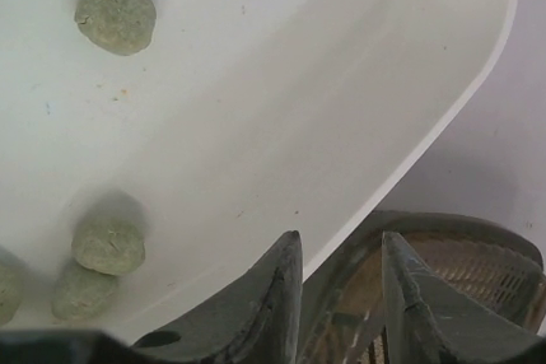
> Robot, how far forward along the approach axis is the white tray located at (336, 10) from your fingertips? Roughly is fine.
20 cm
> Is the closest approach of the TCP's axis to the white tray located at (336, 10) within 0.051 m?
yes
